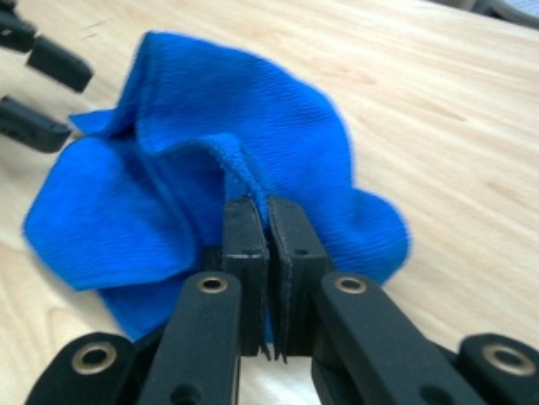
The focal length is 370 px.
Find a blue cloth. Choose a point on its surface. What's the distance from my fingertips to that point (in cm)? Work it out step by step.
Where the fingertips would meet: pixel (255, 223), depth ≈ 11.2 cm
Blue cloth: pixel (133, 238), depth ≈ 17.1 cm
Forward = object depth - fingertip depth = 17.1 - 11.2 = 5.9 cm
Right of the fingertips ≈ -5.2 cm
Down from the fingertips ≈ 1.0 cm
Straight-line distance = √(forward² + right² + down²) = √(5.9² + (-5.2)² + 1.0²) = 7.9 cm
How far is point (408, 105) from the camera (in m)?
0.274
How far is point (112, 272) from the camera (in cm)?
16.1
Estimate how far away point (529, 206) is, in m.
0.208
